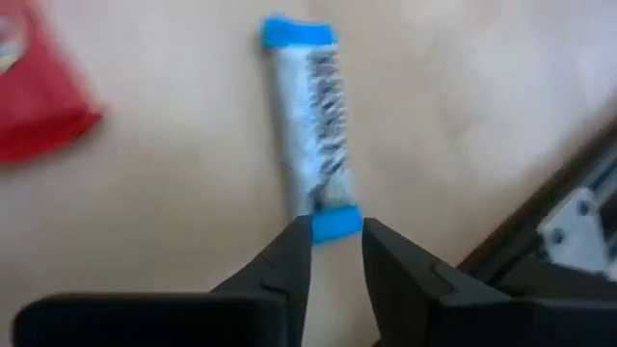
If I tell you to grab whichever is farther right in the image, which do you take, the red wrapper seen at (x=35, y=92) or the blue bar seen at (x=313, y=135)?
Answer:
the blue bar
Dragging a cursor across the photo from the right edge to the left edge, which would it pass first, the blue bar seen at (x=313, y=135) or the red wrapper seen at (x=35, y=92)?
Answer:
the blue bar
